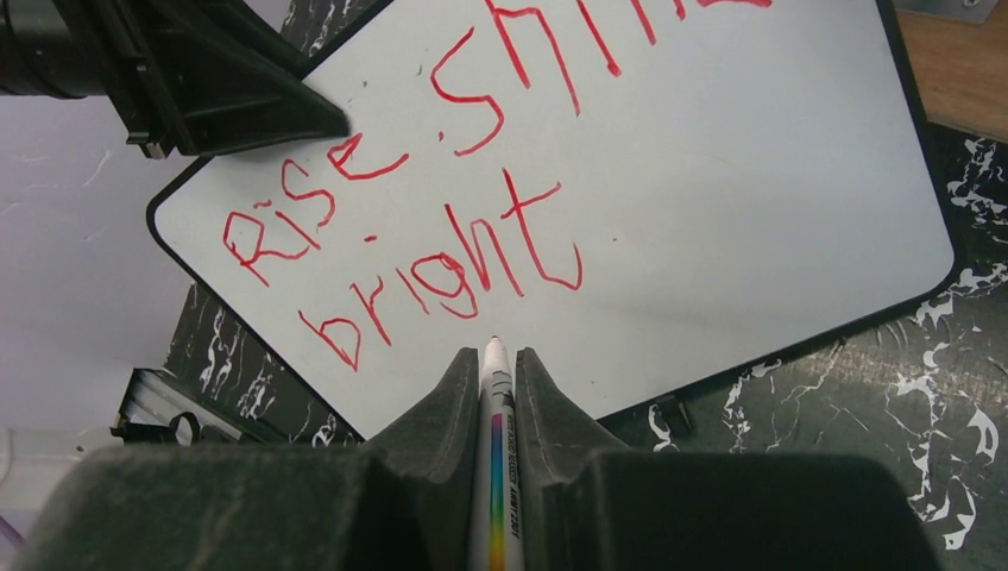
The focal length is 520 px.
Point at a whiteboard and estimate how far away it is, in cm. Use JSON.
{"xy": [701, 155], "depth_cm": 27.1}
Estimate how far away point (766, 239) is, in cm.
29.3
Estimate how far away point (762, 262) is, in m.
0.302
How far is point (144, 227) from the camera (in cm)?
74.5
